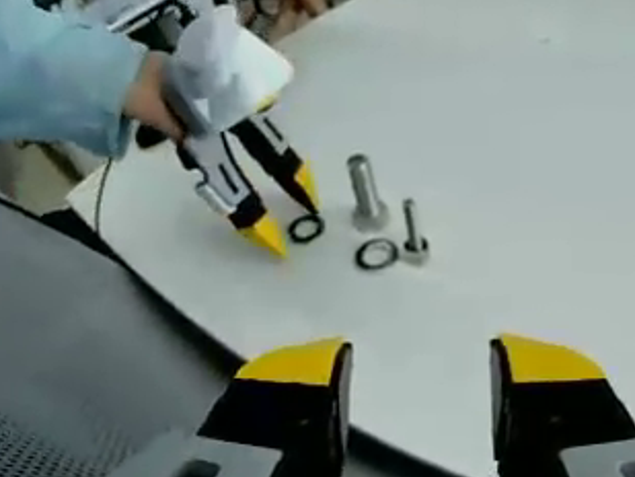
Between the surface at (512, 1) and the surface at (370, 422), the nearer to the camera turns out to be the surface at (370, 422).
The segment joining the surface at (603, 367) and the surface at (370, 422) has a length of 153 mm.
Between the surface at (81, 122) and the surface at (481, 167), the nearer to the camera turns out to be the surface at (81, 122).
Between the surface at (481, 167) and the surface at (574, 346), the distance is 205 mm.
The straight-line distance between the surface at (175, 315) and the surface at (512, 1) is 795 mm.
From the look of it, the surface at (574, 346) is 250 mm from the camera.
The distance from the camera to the surface at (603, 367) comes out to 232 mm.
The scene depth at the surface at (175, 315) is 377 mm.
